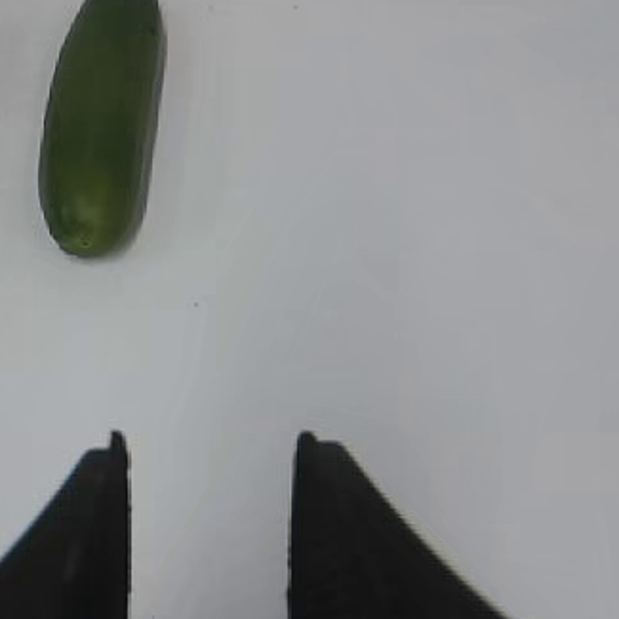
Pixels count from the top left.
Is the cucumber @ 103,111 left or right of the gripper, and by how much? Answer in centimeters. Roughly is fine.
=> left by 4
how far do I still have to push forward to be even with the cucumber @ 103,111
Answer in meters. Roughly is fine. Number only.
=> 0.32
